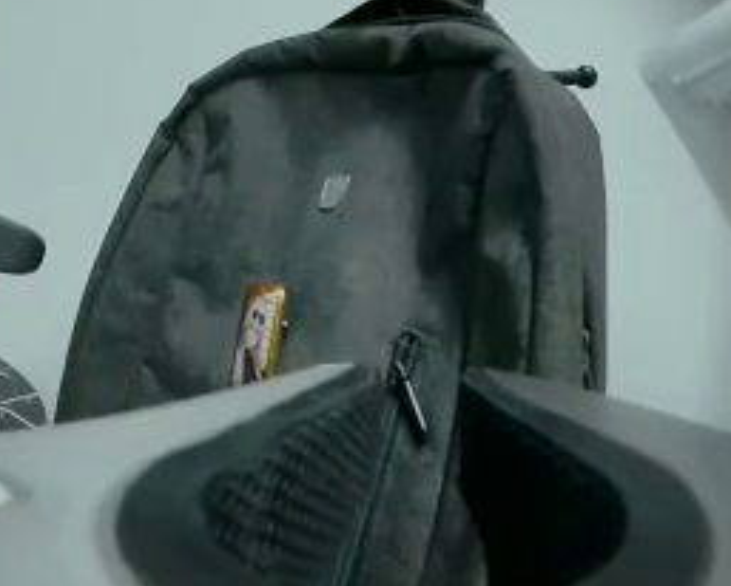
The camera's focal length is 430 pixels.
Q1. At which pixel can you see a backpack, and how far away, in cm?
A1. 334,257, 22.8 cm

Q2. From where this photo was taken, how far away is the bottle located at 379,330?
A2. This image doesn't seem to have a bottle in it.

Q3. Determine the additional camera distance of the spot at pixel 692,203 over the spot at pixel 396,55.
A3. about 97.6 cm

